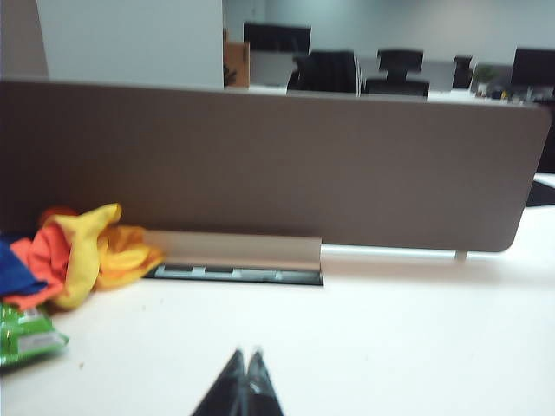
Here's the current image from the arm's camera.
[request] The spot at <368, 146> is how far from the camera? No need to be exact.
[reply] 77 cm from the camera.
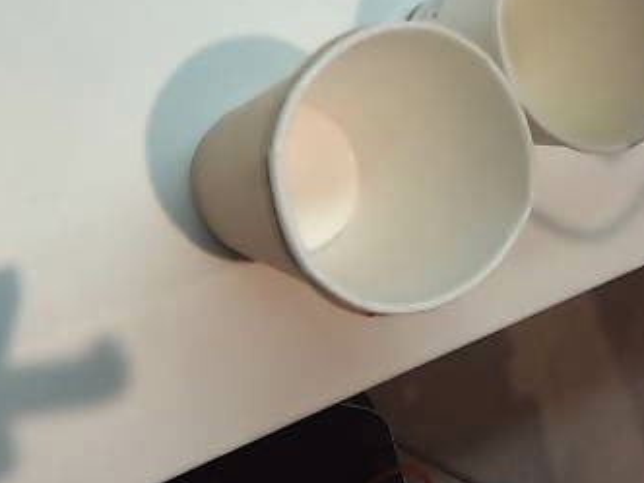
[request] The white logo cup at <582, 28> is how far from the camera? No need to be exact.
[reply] 30 cm from the camera.
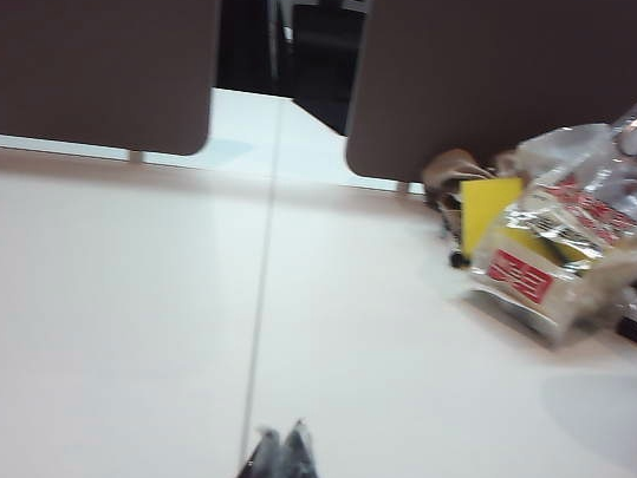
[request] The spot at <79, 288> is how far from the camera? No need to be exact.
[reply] 47 cm from the camera.
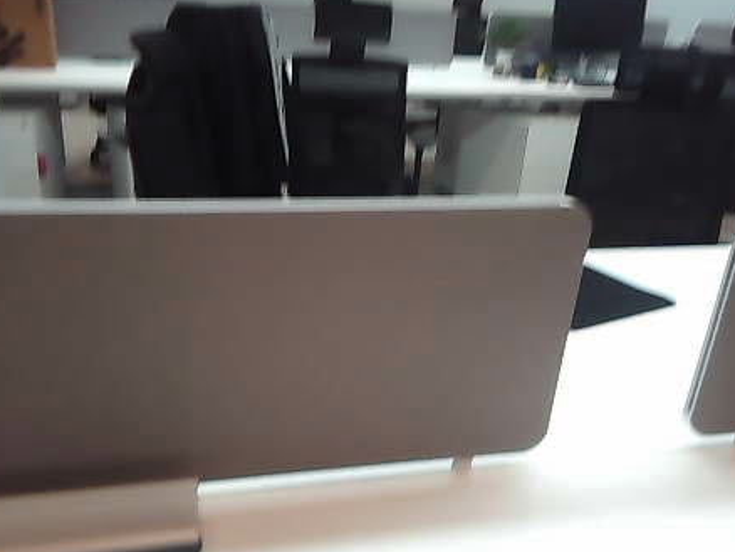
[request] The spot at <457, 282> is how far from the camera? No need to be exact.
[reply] 81 cm from the camera.
